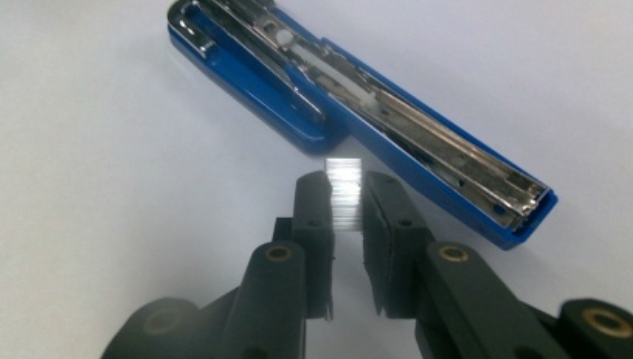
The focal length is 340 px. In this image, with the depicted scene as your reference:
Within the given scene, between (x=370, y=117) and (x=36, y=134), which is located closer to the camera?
(x=370, y=117)

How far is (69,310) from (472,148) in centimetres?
17.4

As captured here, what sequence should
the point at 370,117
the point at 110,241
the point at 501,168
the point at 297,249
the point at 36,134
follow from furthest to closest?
the point at 36,134
the point at 110,241
the point at 370,117
the point at 501,168
the point at 297,249

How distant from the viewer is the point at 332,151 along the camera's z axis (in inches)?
6.42

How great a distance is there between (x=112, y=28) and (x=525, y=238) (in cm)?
25.2

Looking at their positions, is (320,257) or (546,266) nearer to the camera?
(320,257)

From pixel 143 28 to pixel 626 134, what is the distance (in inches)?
10.63

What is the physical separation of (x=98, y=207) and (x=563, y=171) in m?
0.217

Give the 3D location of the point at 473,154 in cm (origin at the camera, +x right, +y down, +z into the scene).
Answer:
(5.4, -0.9, 11.6)

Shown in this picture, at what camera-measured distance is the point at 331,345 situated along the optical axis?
0.128 metres

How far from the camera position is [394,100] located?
0.438 feet

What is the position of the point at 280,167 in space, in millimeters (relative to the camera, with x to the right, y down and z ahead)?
(-18, -6, 162)

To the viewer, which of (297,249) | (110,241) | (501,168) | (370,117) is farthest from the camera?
(110,241)

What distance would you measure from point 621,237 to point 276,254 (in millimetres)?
149

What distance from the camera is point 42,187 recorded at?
16.8 centimetres

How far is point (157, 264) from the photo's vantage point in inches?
5.78

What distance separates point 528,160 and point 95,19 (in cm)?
27.0

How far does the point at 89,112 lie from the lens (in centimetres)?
18.6

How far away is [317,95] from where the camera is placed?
0.144 metres

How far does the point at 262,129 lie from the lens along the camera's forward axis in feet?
0.564

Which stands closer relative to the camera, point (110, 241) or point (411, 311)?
point (411, 311)

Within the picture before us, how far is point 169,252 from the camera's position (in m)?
0.149

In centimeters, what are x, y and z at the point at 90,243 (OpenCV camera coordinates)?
(-10.4, 2.9, 15.3)
